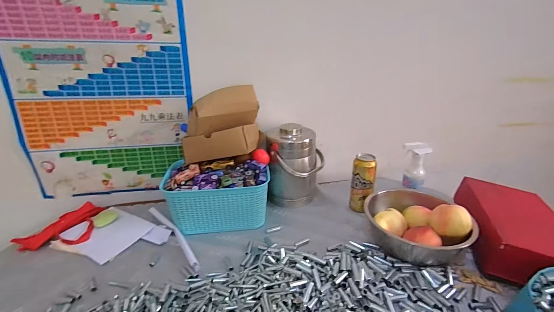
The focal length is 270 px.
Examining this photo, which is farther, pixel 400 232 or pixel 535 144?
pixel 535 144

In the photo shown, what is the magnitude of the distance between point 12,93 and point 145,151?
35.0 centimetres

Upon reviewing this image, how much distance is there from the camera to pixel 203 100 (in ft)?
2.261

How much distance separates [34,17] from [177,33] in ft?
1.086

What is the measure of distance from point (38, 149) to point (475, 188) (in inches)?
46.63

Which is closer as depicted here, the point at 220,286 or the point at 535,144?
the point at 220,286

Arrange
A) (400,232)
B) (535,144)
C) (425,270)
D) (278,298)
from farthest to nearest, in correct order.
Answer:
(535,144), (400,232), (425,270), (278,298)

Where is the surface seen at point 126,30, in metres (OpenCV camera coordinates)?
(-0.390, -0.325, 0.714)

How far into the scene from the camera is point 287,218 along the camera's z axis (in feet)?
2.631

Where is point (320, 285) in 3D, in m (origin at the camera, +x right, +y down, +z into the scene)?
(0.086, 0.253, 0.538)

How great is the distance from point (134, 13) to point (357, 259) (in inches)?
31.58

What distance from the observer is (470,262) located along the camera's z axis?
25.01 inches

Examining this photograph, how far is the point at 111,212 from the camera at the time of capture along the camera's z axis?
0.802 meters

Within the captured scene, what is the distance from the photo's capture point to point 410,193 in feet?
2.315

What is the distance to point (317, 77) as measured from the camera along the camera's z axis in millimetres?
1011

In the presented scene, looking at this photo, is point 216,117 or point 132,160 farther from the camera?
point 132,160

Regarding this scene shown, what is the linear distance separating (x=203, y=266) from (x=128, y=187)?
42.8 cm

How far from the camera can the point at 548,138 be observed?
1.431 meters

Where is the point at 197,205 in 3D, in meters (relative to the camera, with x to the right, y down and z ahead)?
(-0.201, 0.124, 0.693)

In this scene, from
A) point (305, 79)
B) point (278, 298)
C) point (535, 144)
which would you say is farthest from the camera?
point (535, 144)

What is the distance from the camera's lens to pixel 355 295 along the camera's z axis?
20.55 inches

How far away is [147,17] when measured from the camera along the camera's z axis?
2.331 feet

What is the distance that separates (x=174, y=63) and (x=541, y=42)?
1.502 meters
